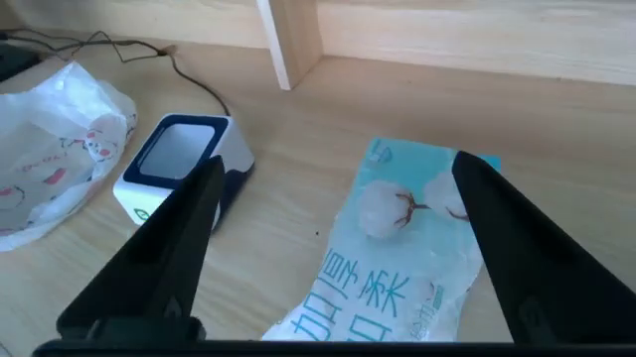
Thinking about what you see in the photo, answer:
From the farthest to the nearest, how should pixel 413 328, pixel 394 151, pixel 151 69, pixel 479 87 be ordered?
1. pixel 151 69
2. pixel 479 87
3. pixel 394 151
4. pixel 413 328

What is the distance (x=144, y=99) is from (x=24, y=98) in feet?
0.529

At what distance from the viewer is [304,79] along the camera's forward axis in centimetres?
49.6

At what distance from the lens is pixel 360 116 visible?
417 mm

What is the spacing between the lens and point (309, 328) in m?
0.184

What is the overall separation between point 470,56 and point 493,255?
39.5cm

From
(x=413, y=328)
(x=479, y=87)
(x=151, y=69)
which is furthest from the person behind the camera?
(x=151, y=69)

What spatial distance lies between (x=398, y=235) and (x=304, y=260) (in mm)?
99

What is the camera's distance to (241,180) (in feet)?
1.162

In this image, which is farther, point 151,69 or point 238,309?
point 151,69

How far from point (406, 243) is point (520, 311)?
0.386 feet

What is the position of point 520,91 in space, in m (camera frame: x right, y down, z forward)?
(0.237, -0.104, 0.385)

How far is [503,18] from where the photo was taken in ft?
1.203

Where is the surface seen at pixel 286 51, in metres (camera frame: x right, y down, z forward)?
(-0.043, -0.176, 0.445)

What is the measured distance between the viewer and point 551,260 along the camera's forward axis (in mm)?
79

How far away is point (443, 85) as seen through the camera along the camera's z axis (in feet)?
1.394

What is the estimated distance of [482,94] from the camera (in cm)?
39.9

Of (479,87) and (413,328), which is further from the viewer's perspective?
(479,87)

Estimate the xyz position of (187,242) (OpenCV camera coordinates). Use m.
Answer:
(-0.035, 0.017, 0.088)

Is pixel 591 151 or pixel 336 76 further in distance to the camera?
pixel 336 76

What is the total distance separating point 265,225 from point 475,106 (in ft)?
0.919

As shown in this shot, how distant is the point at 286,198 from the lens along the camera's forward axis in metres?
0.335

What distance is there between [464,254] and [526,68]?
0.308m
